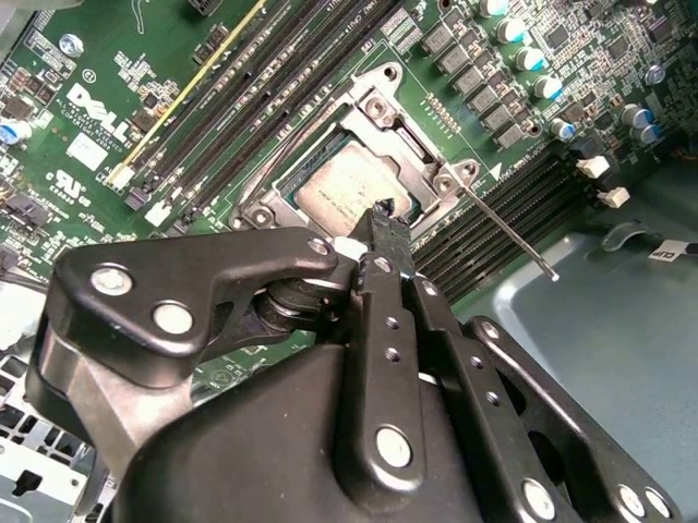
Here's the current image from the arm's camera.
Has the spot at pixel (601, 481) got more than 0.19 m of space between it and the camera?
no

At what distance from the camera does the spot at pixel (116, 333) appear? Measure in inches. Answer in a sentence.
Seen from the camera, the spot at pixel (116, 333) lies at a depth of 2.6 in.

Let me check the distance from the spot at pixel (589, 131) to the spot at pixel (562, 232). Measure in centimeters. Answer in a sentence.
The spot at pixel (589, 131) and the spot at pixel (562, 232) sit about 5.1 cm from each other.

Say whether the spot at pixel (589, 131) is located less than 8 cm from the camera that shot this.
no

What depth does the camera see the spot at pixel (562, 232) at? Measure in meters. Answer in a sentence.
From the lens, the spot at pixel (562, 232) is about 0.217 m away.

